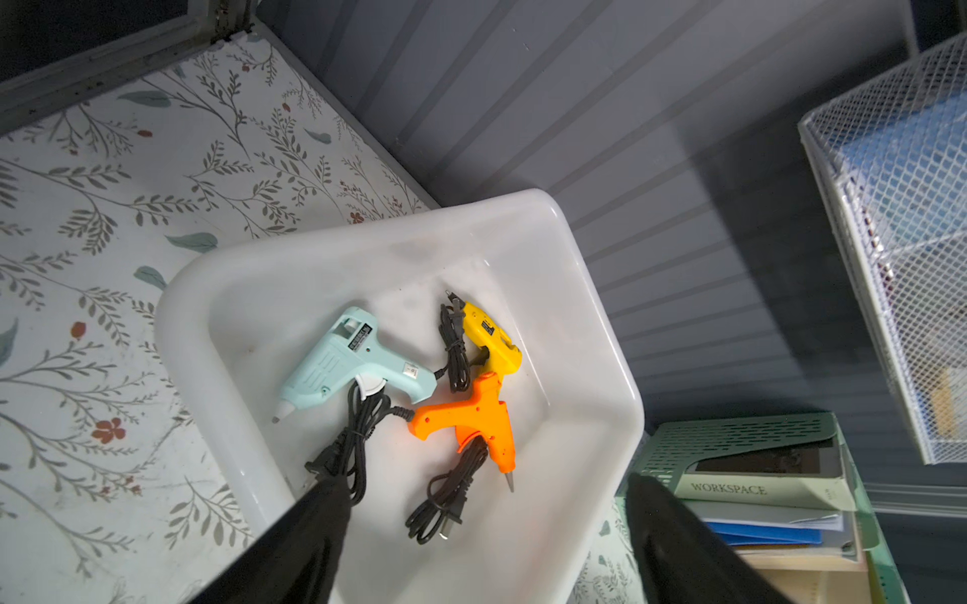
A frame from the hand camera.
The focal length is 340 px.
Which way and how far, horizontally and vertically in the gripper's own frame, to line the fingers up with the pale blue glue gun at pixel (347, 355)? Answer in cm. It's 11.9 centimetres to the left and 8.7 centimetres down.
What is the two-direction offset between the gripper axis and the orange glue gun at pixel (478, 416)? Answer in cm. In the tool frame, pointing the fingers straight at the orange glue gun at pixel (478, 416) calls for a shift of 0.4 centimetres to the left and 17.5 centimetres down.
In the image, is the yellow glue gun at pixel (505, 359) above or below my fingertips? In the image, the yellow glue gun at pixel (505, 359) is above the fingertips.
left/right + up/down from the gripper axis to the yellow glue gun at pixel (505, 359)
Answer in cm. The in-plane displacement from the gripper axis to the yellow glue gun at pixel (505, 359) amounts to 2.9 centimetres to the right and 16.6 centimetres down.
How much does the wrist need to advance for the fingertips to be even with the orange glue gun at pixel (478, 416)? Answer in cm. The orange glue gun at pixel (478, 416): 20.6 centimetres.
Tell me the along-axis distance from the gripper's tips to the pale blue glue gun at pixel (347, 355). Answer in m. About 0.185 metres along the axis.
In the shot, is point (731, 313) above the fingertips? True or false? True.
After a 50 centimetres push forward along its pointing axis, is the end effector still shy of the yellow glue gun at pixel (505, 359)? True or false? false
